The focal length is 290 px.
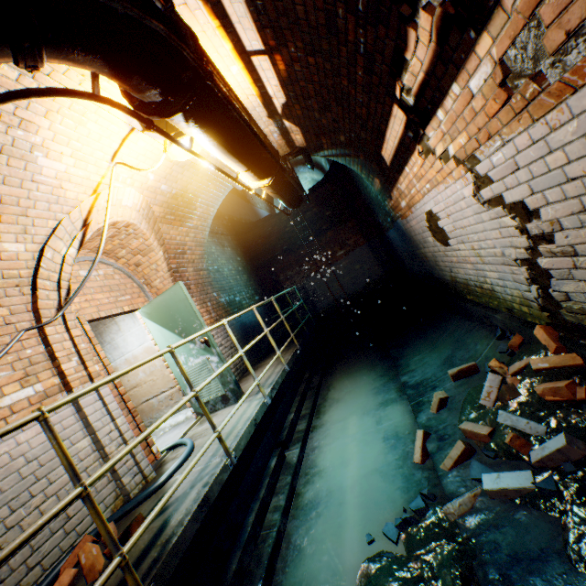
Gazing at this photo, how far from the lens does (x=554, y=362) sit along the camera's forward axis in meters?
2.30

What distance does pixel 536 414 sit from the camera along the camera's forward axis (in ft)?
7.53

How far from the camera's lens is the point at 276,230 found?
11.2 m

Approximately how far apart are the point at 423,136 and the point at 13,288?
443cm

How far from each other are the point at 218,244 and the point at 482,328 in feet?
24.2

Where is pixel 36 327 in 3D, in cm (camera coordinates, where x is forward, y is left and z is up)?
(308, 270, -36)

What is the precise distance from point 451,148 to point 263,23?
2060mm

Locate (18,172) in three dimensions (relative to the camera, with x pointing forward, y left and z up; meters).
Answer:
(2.90, 2.71, 1.19)

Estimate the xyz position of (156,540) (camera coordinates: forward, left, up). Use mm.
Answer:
(2174, 1016, -1838)

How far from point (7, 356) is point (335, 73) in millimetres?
4378

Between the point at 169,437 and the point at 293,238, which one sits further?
the point at 293,238

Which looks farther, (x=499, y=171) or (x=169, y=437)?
(x=169, y=437)

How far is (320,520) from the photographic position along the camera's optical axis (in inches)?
114

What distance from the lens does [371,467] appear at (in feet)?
10.6

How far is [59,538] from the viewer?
2596 mm

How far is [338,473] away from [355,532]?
33.2 inches

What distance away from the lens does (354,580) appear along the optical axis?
219 cm

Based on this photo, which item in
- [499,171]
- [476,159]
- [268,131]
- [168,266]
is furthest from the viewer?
[168,266]

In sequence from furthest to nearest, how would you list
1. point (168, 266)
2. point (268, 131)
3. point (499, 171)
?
point (168, 266)
point (268, 131)
point (499, 171)

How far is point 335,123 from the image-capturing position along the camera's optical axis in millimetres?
4324

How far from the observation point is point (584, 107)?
50.9 inches

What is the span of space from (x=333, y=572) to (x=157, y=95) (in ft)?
12.0
